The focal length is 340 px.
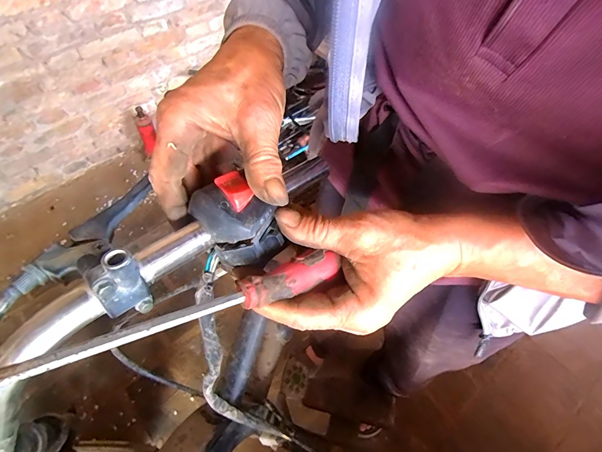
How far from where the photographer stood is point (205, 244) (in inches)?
8.81

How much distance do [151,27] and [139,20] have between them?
5.3cm

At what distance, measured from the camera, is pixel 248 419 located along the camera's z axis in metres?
0.491

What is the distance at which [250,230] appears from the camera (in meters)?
0.214

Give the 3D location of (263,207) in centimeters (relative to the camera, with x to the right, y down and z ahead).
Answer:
(-2.5, -1.2, 22.2)

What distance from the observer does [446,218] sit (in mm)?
235

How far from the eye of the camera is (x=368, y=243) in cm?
21.6

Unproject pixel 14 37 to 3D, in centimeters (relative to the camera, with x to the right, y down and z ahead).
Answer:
(-96.9, -63.5, 113.6)

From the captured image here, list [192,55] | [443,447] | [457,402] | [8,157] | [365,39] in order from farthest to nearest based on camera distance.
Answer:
[192,55] → [8,157] → [457,402] → [443,447] → [365,39]

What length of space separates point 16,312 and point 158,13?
131.6cm

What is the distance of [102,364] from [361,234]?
130.3 centimetres

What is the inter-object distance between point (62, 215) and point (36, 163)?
0.247 meters

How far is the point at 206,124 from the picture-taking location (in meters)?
0.219

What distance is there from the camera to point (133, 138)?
1.674 m

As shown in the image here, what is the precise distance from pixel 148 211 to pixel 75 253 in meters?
1.456

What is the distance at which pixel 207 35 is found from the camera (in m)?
1.605

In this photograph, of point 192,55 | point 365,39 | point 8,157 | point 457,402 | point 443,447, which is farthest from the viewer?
point 192,55

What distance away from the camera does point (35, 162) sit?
4.781ft

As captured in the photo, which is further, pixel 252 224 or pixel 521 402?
pixel 521 402

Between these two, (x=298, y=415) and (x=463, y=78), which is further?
(x=298, y=415)

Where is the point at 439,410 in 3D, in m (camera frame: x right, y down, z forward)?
(0.442, 0.587, 1.073)

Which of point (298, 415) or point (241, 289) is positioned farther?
point (298, 415)

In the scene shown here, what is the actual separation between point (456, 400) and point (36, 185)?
1.896m
